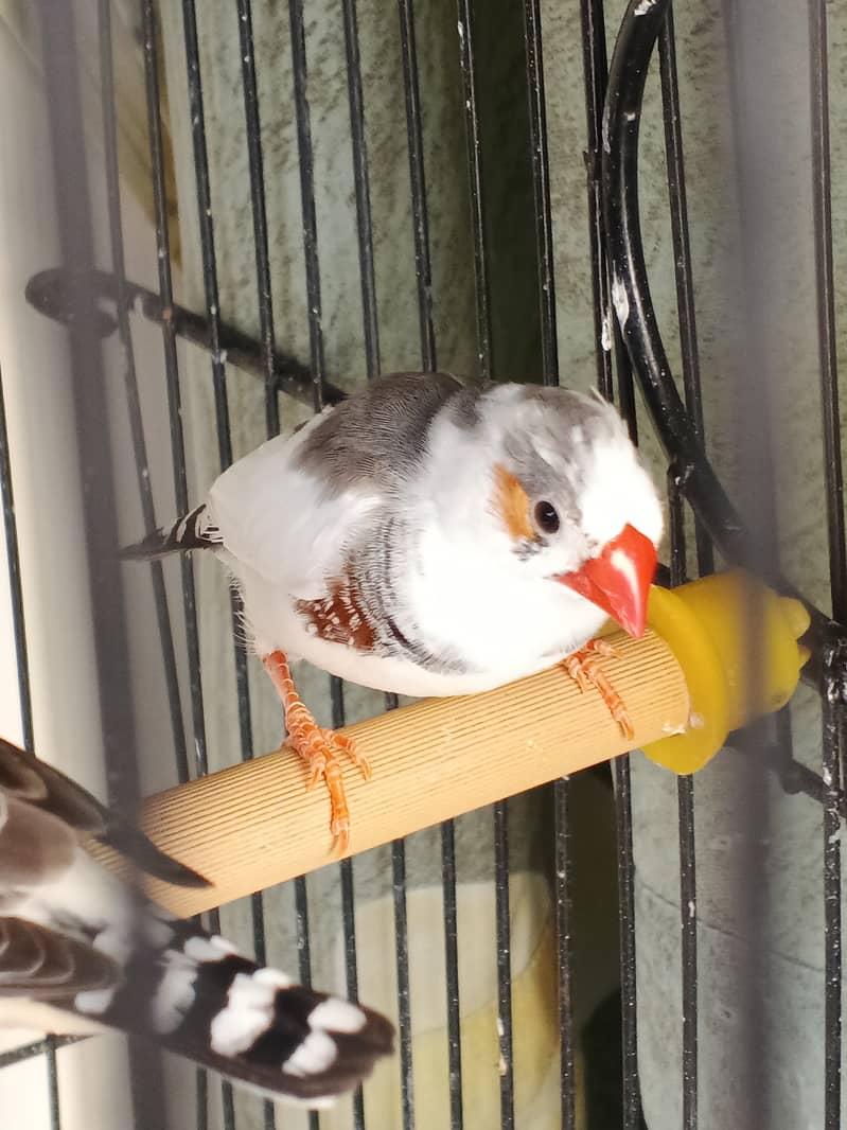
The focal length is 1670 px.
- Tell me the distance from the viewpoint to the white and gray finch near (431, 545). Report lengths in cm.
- 24.7 cm
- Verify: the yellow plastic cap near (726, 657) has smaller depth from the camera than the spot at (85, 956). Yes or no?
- no
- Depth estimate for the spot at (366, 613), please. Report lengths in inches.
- 9.7 in
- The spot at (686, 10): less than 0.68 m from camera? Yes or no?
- yes
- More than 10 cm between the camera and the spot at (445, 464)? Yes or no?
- yes
